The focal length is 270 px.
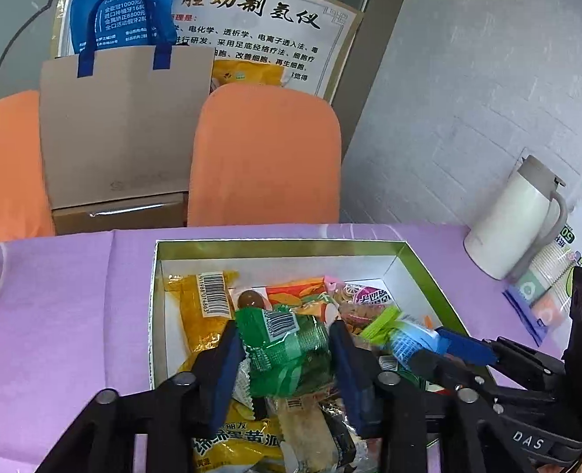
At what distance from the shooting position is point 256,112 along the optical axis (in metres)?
0.53

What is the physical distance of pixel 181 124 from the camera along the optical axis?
1.832 ft

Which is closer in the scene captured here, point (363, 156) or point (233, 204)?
point (233, 204)

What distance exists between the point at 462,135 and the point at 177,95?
70.9cm

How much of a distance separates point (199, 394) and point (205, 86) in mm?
634

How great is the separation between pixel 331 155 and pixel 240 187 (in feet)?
0.78

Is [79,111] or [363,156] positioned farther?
[363,156]

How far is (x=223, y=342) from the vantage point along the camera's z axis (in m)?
0.10

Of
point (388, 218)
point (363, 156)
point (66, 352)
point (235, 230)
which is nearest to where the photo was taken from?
point (66, 352)

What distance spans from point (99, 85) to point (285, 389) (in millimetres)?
643

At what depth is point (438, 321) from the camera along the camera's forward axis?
0.26m

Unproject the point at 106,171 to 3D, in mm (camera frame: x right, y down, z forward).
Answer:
(-436, -163, 524)

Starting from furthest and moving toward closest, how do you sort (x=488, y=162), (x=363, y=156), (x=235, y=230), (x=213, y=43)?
(x=363, y=156) > (x=213, y=43) > (x=488, y=162) > (x=235, y=230)

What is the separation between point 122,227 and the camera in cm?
59.4

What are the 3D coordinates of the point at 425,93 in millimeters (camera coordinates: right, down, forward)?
(406, -442, 669)

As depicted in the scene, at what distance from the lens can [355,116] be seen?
956 millimetres

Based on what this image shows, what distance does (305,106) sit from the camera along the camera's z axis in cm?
57.7

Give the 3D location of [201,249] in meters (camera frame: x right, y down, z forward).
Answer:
(-0.078, 0.011, 0.228)

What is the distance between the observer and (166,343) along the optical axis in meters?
0.21

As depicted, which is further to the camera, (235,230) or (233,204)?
(233,204)

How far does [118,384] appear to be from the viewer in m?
0.16

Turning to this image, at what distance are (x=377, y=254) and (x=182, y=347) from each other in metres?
0.23

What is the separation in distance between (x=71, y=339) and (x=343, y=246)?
0.947 ft
